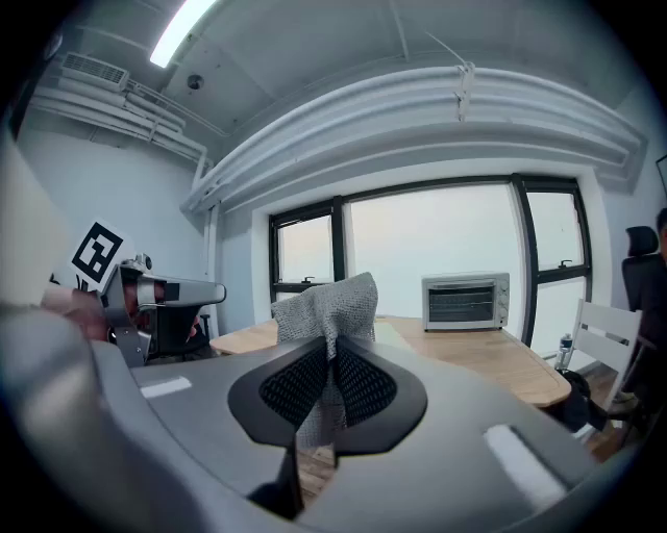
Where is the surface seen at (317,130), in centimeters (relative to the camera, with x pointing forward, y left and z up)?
(85.6, 11.5, 86.6)

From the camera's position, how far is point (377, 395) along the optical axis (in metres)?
0.06

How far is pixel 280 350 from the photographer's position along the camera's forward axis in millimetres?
79

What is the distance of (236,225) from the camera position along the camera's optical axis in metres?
1.74

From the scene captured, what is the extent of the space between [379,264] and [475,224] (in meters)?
0.88

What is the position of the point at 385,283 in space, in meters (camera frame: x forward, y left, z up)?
(1.317, -0.435, -0.189)

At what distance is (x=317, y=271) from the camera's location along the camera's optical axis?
1630mm

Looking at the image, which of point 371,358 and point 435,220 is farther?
point 435,220

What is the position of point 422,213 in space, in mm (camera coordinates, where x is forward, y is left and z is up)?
(1199, -742, 406)

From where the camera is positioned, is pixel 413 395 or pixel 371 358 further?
pixel 371 358

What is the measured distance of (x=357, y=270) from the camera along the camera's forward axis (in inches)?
56.47

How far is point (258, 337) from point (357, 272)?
0.98 m

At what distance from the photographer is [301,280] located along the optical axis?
171.4 centimetres

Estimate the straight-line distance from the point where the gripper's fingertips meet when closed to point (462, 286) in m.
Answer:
0.72

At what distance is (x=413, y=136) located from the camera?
0.91m

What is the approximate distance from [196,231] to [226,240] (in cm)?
48.1

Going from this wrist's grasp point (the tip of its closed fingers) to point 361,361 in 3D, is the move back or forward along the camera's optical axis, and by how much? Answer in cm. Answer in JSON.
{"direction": "back", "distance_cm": 3.0}

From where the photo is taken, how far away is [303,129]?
82.9 cm

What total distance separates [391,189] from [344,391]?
1.46 m

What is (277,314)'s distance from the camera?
0.369ft

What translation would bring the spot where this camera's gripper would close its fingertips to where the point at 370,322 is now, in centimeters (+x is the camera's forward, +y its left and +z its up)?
(0.9, -3.5, 0.6)

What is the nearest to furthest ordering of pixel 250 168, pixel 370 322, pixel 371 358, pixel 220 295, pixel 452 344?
pixel 371 358
pixel 370 322
pixel 220 295
pixel 452 344
pixel 250 168

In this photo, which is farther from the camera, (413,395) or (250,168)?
(250,168)

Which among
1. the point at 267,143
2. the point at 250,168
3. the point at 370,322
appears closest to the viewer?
the point at 370,322

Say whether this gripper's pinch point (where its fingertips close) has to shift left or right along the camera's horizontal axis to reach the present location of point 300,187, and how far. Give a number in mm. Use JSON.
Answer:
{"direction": "left", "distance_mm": 301}

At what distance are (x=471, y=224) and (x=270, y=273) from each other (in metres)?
2.06

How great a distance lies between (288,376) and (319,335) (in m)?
0.04
